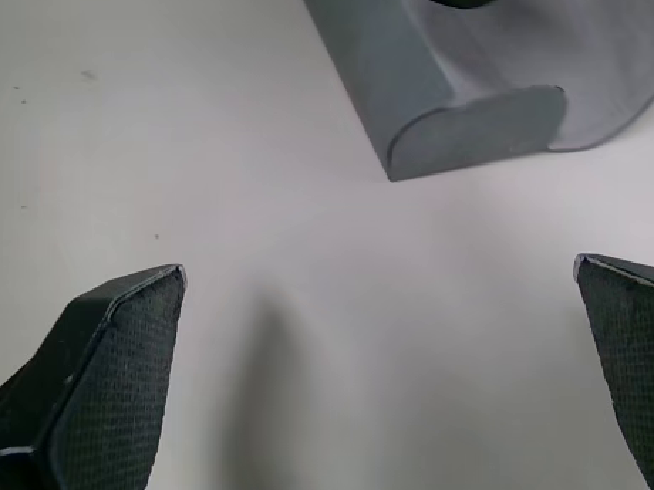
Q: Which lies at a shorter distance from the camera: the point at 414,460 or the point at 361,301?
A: Pretty sure it's the point at 414,460.
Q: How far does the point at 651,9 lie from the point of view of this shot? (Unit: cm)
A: Close to 17.7 cm.
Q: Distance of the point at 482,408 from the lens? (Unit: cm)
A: I'd say 12.6 cm.
